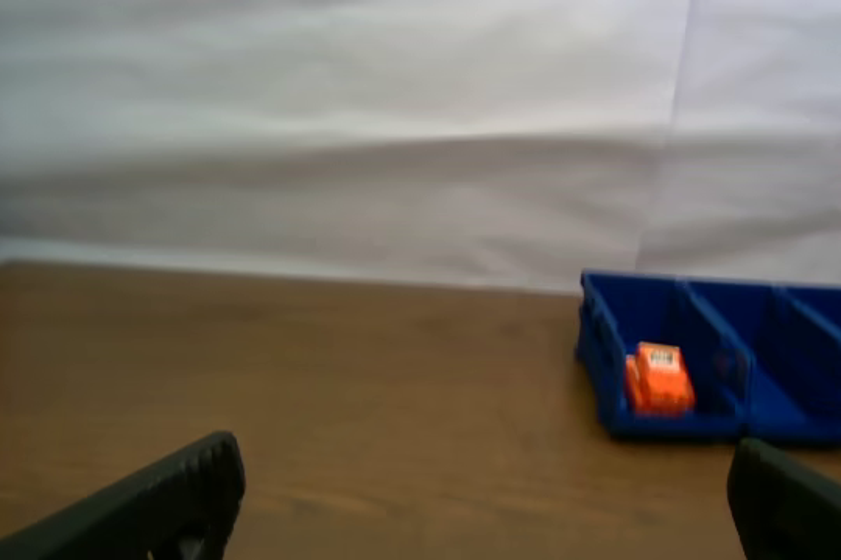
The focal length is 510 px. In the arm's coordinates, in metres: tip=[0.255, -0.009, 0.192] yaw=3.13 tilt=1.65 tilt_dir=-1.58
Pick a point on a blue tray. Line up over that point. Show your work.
Blue tray: pixel (819, 367)
Spot straight below the gripper: below the image
Error right in the image ≈ 0.286 m
Error up in the image ≈ 0.308 m
Image right, in the arm's axes = (cos(yaw), sin(yaw)) = (cos(3.13), sin(3.13)) = (-1.000, 0.012)
Image up, in the arm's axes = (-sin(yaw), cos(yaw)) = (-0.012, -1.000)
Move = error right · image right + error up · image up = 0.286 · (-1.000, 0.012) + 0.308 · (-0.012, -1.000) = (-0.290, -0.305) m
Target = tip + move = (0.255, -0.009) + (-0.290, -0.305) = (-0.035, -0.314) m
Distance to move = √((-0.290)² + (-0.305)²) = 0.421 m
Already lined up (within 0.02 m)? 0.421 ≥ 0.02, so no
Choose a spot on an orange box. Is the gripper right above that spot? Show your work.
Orange box: pixel (658, 380)
Spot straight below the gripper: below the image
Error right in the image ≈ 0.140 m
Error up in the image ≈ 0.274 m
Image right, in the arm's axes = (cos(yaw), sin(yaw)) = (cos(3.13), sin(3.13)) = (-1.000, 0.012)
Image up, in the arm's axes = (-sin(yaw), cos(yaw)) = (-0.012, -1.000)
Move = error right · image right + error up · image up = 0.140 · (-1.000, 0.012) + 0.274 · (-0.012, -1.000) = (-0.143, -0.272) m
Target = tip + move = (0.255, -0.009) + (-0.143, -0.272) = (0.112, -0.281) m
Distance to move = √((-0.143)² + (-0.272)²) = 0.307 m
Lined up (within 0.02 m)? 0.307 ≥ 0.02, so no
